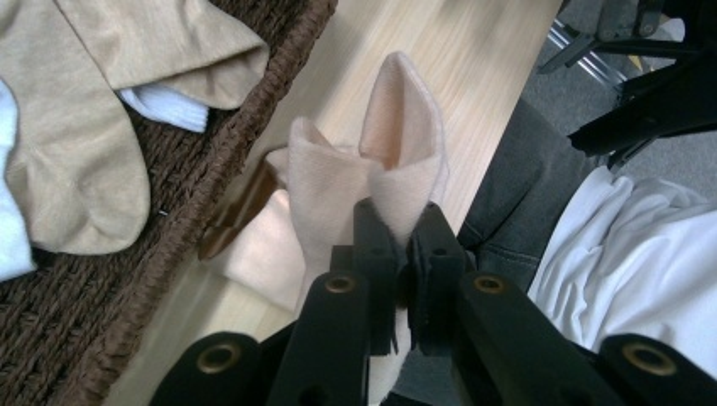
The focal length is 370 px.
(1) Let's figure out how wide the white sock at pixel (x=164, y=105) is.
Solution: 0.9 inches
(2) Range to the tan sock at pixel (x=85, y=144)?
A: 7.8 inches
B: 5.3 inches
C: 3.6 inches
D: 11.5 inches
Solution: A
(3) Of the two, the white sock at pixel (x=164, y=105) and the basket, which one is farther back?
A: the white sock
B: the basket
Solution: A
